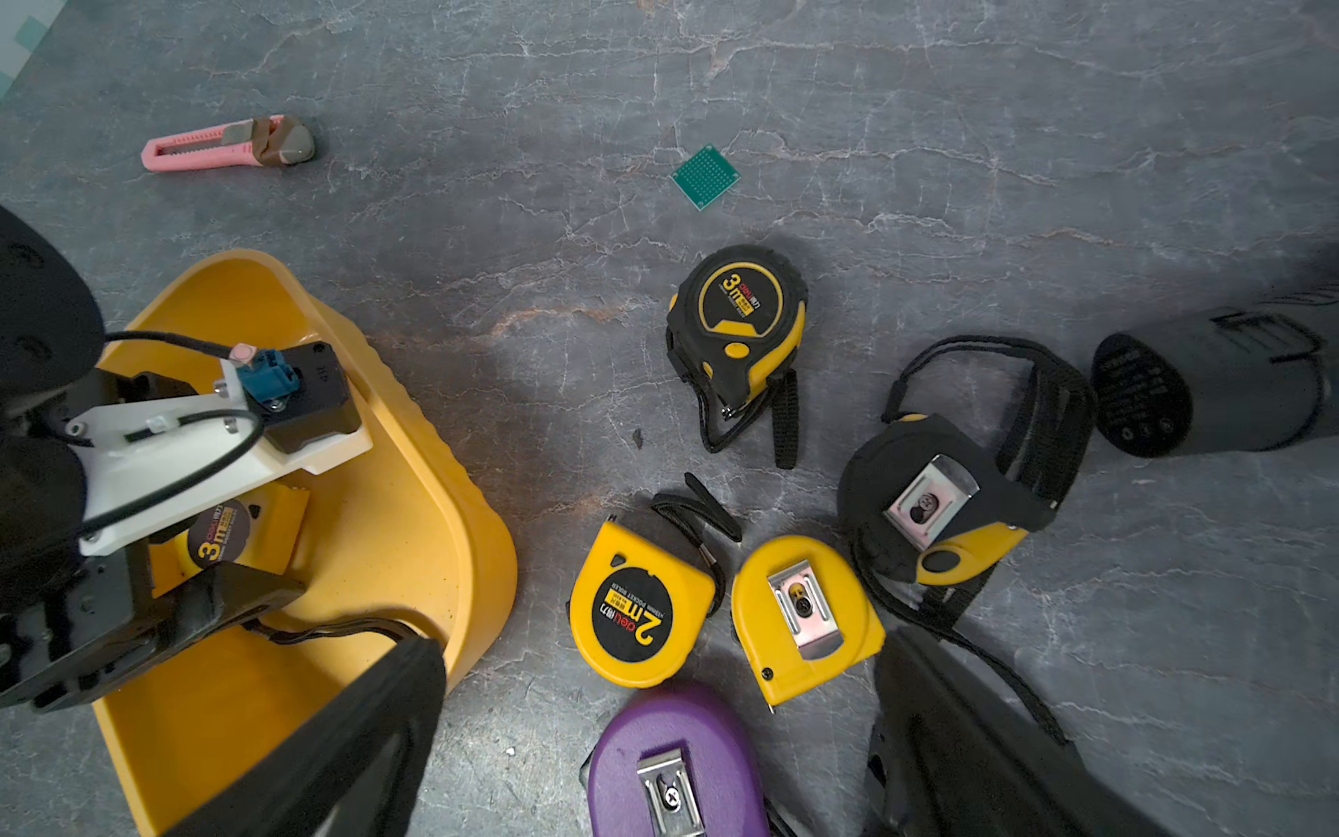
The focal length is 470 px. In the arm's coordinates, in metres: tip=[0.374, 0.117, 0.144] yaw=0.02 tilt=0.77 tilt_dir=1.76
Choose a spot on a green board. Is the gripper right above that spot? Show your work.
Green board: pixel (704, 176)
Where the gripper would land: (705, 612)
Gap right in the picture ≈ 0.002 m
Gap up in the picture ≈ 0.221 m
Picture right, in the arm's axes = (cos(yaw), sin(yaw)) = (cos(0.02), sin(0.02)) = (1.000, 0.020)
Picture up, in the arm's axes = (-sin(yaw), cos(yaw)) = (-0.020, 1.000)
Move = gap right × picture right + gap up × picture up = 0.002 × (1.000, 0.020) + 0.221 × (-0.020, 1.000) = (-0.002, 0.221) m
Target = tip + move = (0.374, 0.117) + (-0.002, 0.221) = (0.372, 0.338) m
Length of the move = √((-0.002)² + 0.221²) = 0.221 m
Lined up (within 0.02 m)? 0.221 ≥ 0.02, so no
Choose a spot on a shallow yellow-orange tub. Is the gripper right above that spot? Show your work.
Shallow yellow-orange tub: pixel (406, 550)
Where the gripper would land: (705, 612)
Gap right in the picture ≈ -0.165 m
Gap up in the picture ≈ 0.023 m
Picture right, in the arm's axes = (cos(yaw), sin(yaw)) = (cos(0.02), sin(0.02)) = (1.000, 0.020)
Picture up, in the arm's axes = (-sin(yaw), cos(yaw)) = (-0.020, 1.000)
Move = gap right × picture right + gap up × picture up = -0.165 × (1.000, 0.020) + 0.023 × (-0.020, 1.000) = (-0.165, 0.020) m
Target = tip + move = (0.374, 0.117) + (-0.165, 0.020) = (0.209, 0.137) m
Length of the move = √((-0.165)² + 0.020²) = 0.166 m
Lined up (within 0.02 m)? 0.166 ≥ 0.02, so no
